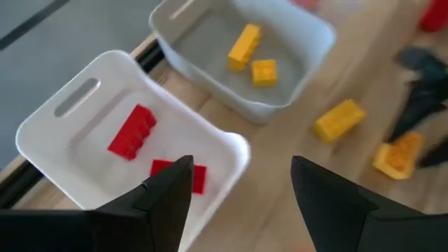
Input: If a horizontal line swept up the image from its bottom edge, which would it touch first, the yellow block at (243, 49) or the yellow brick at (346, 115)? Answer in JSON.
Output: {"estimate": "the yellow brick"}
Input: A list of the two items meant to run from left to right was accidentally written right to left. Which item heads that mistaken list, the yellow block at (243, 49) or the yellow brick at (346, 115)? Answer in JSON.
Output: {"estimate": "the yellow brick"}
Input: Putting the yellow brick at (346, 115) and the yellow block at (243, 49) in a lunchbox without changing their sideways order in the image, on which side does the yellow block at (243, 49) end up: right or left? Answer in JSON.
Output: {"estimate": "left"}
